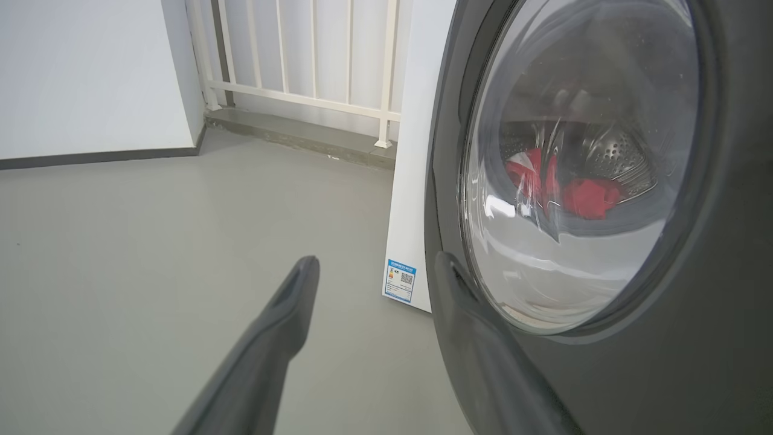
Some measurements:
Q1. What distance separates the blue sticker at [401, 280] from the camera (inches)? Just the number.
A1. 24.1

